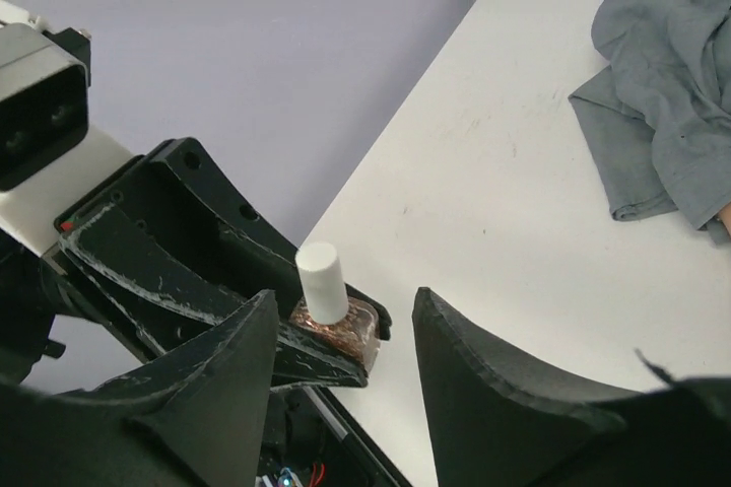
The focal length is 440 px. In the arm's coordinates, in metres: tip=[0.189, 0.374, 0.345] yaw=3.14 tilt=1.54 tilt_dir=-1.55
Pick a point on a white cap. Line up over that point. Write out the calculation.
White cap: pixel (318, 261)
Spot straight below the gripper: (595, 459)
Error right in the picture ≈ -0.004 m
Error up in the picture ≈ 0.012 m
Picture right, in the arm's axes = (cos(yaw), sin(yaw)) = (cos(3.14), sin(3.14)) = (-1.000, 0.002)
Picture up, in the arm's axes = (-sin(yaw), cos(yaw)) = (-0.002, -1.000)
Move = error right × picture right + error up × picture up = -0.004 × (-1.000, 0.002) + 0.012 × (-0.002, -1.000) = (0.004, -0.012) m
Target = tip + move = (0.189, 0.374) + (0.004, -0.012) = (0.193, 0.362) m
Distance to move = √(0.004² + (-0.012)²) = 0.013 m
Lined up to begin with (within 0.02 m)? 0.013 < 0.02, so yes
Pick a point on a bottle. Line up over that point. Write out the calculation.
Bottle: pixel (341, 319)
Spot straight below the gripper: (595, 459)
Error right in the picture ≈ -0.016 m
Error up in the picture ≈ 0.005 m
Picture right, in the arm's axes = (cos(yaw), sin(yaw)) = (cos(3.14), sin(3.14)) = (-1.000, 0.002)
Picture up, in the arm's axes = (-sin(yaw), cos(yaw)) = (-0.002, -1.000)
Move = error right × picture right + error up × picture up = -0.016 × (-1.000, 0.002) + 0.005 × (-0.002, -1.000) = (0.016, -0.005) m
Target = tip + move = (0.189, 0.374) + (0.016, -0.005) = (0.205, 0.369) m
Distance to move = √(0.016² + (-0.005)²) = 0.017 m
Lined up to begin with (within 0.02 m)? 0.017 < 0.02, so yes
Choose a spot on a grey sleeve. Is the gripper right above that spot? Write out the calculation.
Grey sleeve: pixel (712, 162)
Spot straight below the gripper: (595, 459)
Error right in the picture ≈ 0.165 m
Error up in the picture ≈ 0.190 m
Picture right, in the arm's axes = (cos(yaw), sin(yaw)) = (cos(3.14), sin(3.14)) = (-1.000, 0.002)
Picture up, in the arm's axes = (-sin(yaw), cos(yaw)) = (-0.002, -1.000)
Move = error right × picture right + error up × picture up = 0.165 × (-1.000, 0.002) + 0.190 × (-0.002, -1.000) = (-0.165, -0.190) m
Target = tip + move = (0.189, 0.374) + (-0.165, -0.190) = (0.024, 0.184) m
Distance to move = √((-0.165)² + (-0.190)²) = 0.252 m
Lined up (within 0.02 m)? 0.252 ≥ 0.02, so no
